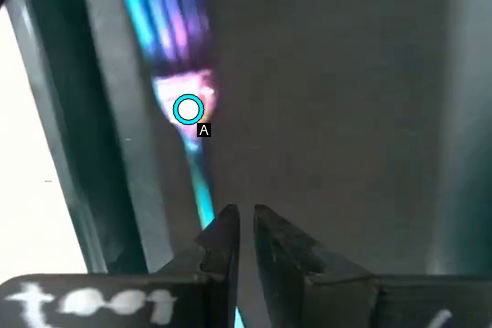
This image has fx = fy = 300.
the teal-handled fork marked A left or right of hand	left
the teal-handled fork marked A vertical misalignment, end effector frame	up: 1.4 inches
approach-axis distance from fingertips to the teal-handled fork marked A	1.2 inches
